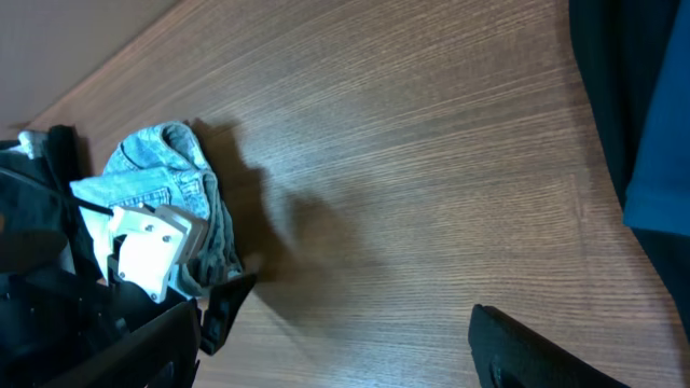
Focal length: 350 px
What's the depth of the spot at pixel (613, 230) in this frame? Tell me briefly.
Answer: Roughly 22.3 centimeters from the viewpoint.
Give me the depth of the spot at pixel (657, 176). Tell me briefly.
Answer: I'd say 19.1 centimeters.
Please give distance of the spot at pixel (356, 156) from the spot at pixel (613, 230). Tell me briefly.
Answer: About 19.3 centimeters, straight-line.
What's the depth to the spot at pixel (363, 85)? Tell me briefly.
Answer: 30.2 centimeters from the camera.
